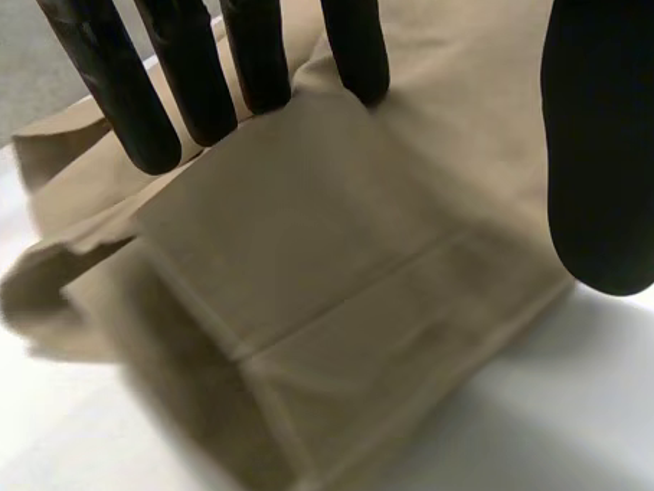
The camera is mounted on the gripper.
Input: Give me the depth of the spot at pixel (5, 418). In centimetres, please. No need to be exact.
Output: 19 centimeters
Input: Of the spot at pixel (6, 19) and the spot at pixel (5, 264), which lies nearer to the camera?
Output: The spot at pixel (5, 264)
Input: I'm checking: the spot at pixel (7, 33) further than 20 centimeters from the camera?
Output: Yes
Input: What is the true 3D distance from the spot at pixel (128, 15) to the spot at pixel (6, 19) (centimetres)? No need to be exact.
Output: 12 centimeters
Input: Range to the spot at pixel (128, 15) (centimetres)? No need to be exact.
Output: 65 centimeters
